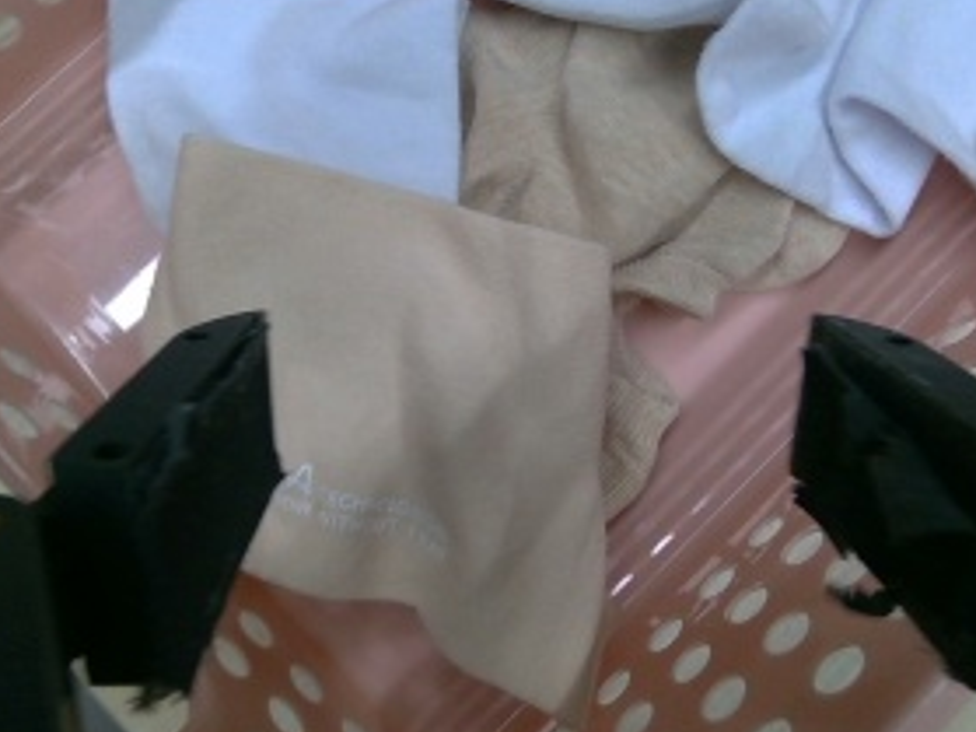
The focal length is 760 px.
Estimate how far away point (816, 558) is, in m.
0.136
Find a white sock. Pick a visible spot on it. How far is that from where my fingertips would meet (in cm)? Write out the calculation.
Where the fingertips would meet: pixel (541, 366), depth ≈ 11.2 cm
White sock: pixel (288, 61), depth ≈ 17.0 cm
Forward = object depth - fingertip depth = 17.0 - 11.2 = 5.8 cm
Right of the fingertips ≈ -5.1 cm
Down from the fingertips ≈ -6.5 cm
Straight-line distance = √(forward² + right² + down²) = √(5.8² + (-5.1)² + (-6.5)²) = 10.1 cm
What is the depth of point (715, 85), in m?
0.157
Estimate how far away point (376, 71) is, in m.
0.167
